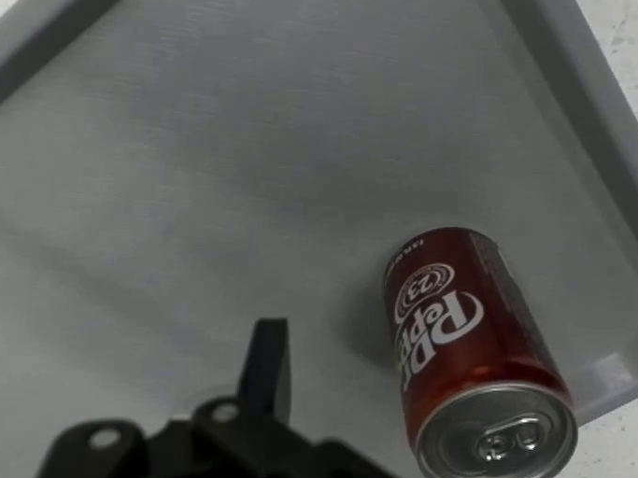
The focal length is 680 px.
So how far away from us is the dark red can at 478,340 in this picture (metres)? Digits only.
0.23

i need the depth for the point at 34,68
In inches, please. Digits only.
10

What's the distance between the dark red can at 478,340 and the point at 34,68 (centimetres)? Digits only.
19

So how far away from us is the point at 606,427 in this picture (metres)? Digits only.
0.36

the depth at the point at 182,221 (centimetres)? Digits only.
30

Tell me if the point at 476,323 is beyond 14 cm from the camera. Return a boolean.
True

